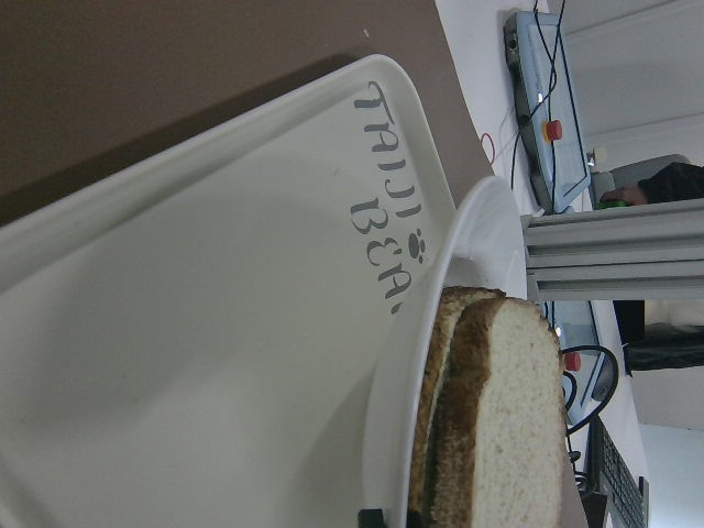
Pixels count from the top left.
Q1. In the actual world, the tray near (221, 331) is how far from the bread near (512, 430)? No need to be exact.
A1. 0.11 m.

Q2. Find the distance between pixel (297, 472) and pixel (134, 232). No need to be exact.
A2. 0.13 m.

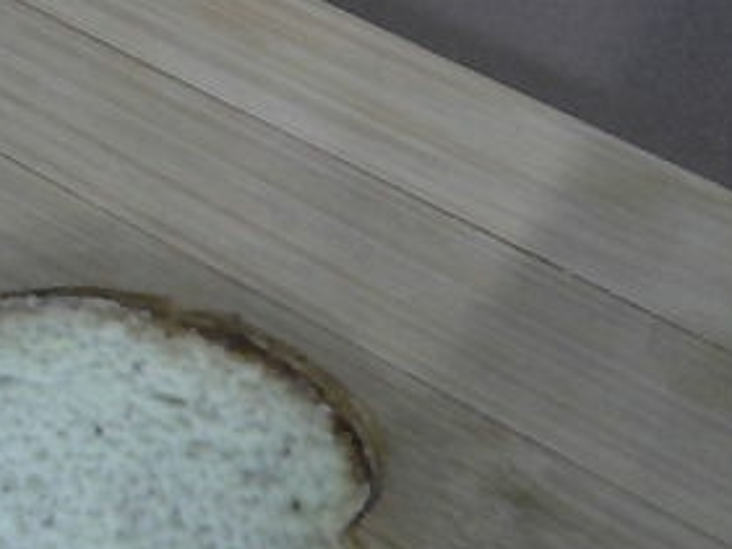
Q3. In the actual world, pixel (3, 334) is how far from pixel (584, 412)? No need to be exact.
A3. 0.08 m.

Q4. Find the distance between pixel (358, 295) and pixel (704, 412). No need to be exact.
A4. 0.05 m.

